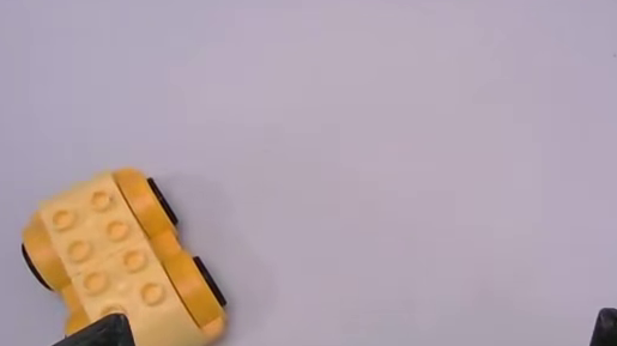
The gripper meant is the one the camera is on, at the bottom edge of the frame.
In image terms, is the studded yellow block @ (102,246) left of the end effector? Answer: Yes.
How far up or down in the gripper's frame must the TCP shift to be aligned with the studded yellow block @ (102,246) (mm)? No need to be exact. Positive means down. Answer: 39
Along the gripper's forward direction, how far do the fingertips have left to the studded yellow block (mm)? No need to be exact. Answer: 86
